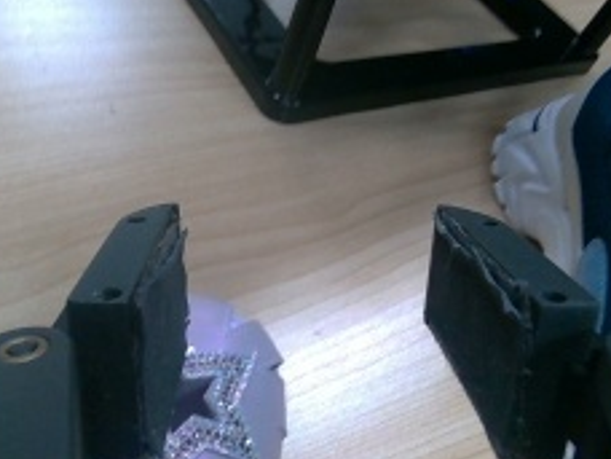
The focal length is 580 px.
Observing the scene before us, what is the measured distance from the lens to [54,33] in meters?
0.287

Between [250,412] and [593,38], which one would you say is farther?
[593,38]

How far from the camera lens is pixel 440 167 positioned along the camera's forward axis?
31.1 centimetres

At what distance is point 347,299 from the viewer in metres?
0.240

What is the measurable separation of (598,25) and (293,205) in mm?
276

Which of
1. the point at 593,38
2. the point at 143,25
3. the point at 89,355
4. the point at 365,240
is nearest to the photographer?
the point at 89,355

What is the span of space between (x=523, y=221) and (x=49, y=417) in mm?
270

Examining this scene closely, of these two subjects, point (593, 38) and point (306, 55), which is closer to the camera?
point (306, 55)

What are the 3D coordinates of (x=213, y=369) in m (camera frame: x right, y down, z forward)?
(-0.025, 0.038, 0.154)

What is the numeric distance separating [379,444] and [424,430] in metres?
0.020

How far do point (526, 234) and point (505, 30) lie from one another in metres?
0.200

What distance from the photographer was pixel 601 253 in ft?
0.744

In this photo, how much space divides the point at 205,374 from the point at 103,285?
0.079m

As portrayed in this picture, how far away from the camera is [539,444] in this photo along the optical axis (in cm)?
8.4

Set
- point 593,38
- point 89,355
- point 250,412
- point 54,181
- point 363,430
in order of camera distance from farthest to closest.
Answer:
point 593,38 → point 54,181 → point 363,430 → point 250,412 → point 89,355

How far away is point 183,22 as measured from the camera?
323mm

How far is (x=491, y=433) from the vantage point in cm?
8.9

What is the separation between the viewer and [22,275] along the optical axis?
203 millimetres

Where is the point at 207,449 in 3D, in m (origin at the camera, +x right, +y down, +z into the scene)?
(-0.023, 0.052, 0.135)

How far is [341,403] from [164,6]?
0.240m

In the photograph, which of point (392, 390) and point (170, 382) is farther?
point (392, 390)

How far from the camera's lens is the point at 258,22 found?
0.323 metres

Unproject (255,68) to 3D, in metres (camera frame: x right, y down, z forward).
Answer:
(-0.026, -0.081, 0.298)
